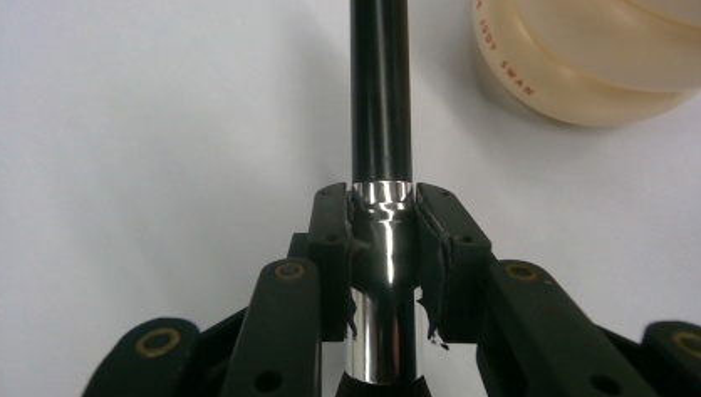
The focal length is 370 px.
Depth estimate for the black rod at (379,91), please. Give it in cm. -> 9.4 cm
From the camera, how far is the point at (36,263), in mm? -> 161 mm
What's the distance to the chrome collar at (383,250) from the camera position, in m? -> 0.091 m
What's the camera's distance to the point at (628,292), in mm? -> 151 mm
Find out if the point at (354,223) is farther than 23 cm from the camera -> no
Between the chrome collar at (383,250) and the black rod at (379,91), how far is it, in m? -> 0.041 m
